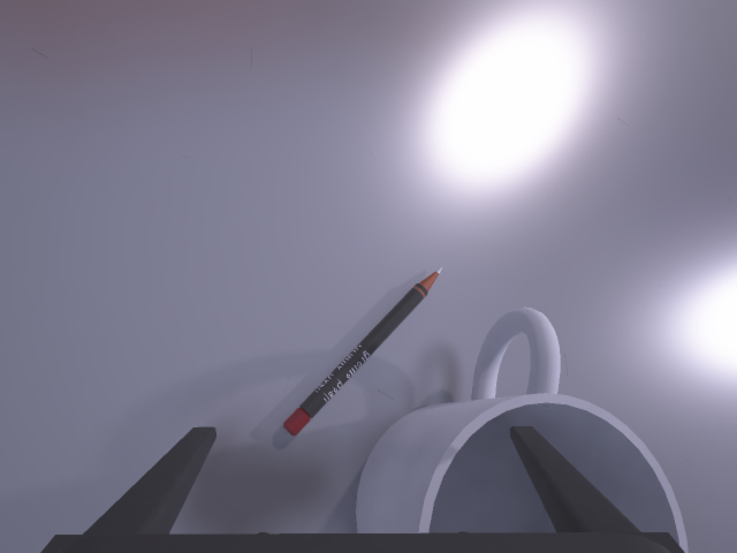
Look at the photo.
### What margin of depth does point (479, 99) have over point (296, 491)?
Estimated 3.1 in.

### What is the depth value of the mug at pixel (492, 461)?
Roughly 9.0 in from the viewpoint.

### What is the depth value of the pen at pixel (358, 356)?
About 8.8 in from the camera.

